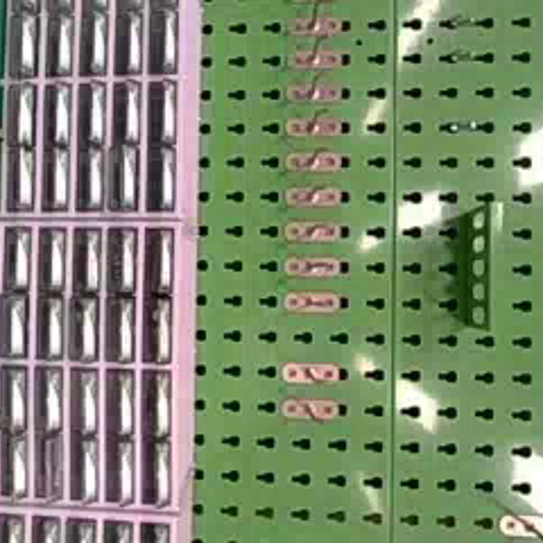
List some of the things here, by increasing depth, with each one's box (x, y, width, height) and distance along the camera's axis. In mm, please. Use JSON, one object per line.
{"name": "green holder with holes", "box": [448, 201, 57, 129], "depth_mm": 643}
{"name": "pink pegboard hook", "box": [281, 398, 58, 23], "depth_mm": 682}
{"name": "pink pegboard hook", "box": [281, 362, 61, 23], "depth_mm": 684}

